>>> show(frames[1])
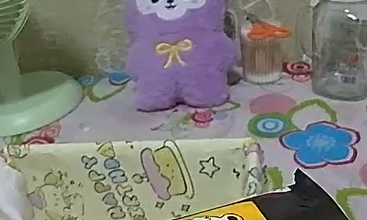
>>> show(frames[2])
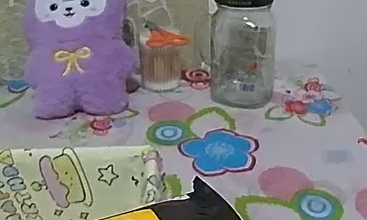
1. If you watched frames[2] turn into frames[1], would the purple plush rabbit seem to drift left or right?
right
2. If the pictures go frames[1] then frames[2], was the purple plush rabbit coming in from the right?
yes
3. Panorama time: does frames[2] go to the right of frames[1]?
yes
